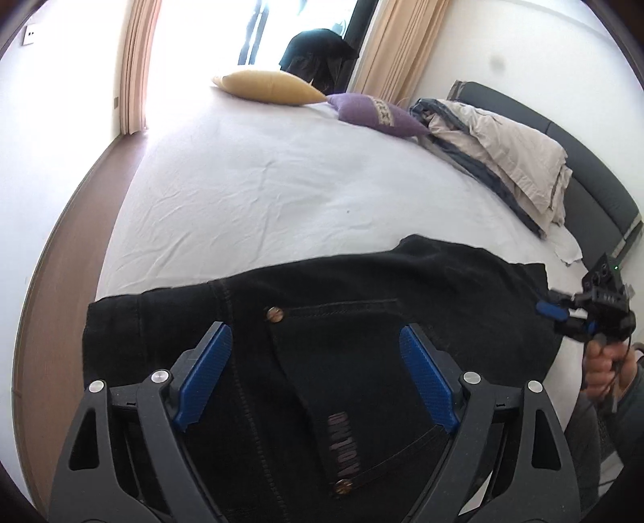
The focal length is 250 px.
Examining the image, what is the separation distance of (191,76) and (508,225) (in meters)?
2.416

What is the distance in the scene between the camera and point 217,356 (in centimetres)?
9.5

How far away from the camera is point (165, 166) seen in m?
0.289

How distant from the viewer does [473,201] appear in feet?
1.982

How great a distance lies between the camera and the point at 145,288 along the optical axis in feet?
0.560

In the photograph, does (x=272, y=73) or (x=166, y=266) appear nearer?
(x=166, y=266)

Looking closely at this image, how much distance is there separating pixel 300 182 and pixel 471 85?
80.27 inches

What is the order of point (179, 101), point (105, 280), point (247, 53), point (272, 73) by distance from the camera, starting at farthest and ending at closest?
point (247, 53), point (272, 73), point (179, 101), point (105, 280)

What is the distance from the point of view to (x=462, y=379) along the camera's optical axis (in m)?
0.065

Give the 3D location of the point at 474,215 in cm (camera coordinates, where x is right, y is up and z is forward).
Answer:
(40.1, 10.7, 51.2)

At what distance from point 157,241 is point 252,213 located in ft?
0.357

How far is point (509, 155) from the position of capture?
27.43 inches

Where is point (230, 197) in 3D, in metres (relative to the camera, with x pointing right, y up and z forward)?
(-0.097, 0.073, 0.278)

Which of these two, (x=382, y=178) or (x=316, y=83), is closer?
(x=382, y=178)

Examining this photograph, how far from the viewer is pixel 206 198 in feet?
0.874

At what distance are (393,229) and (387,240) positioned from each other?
1.31 inches

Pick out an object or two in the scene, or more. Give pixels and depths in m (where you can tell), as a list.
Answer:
- bed (262,188): 0.309 m
- black pants (362,305)

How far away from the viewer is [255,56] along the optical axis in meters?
1.508
